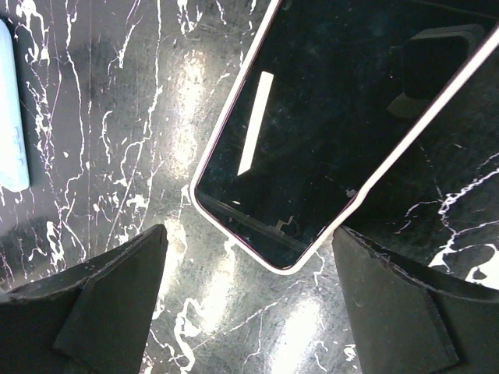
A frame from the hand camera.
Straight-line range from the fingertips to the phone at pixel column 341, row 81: 8 cm.
